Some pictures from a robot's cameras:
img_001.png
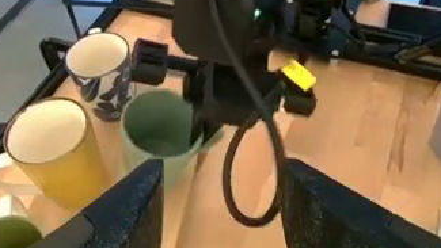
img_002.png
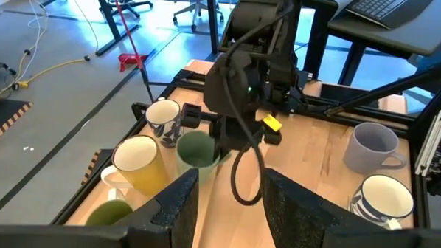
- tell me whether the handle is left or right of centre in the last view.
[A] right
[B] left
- B
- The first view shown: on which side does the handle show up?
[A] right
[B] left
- B
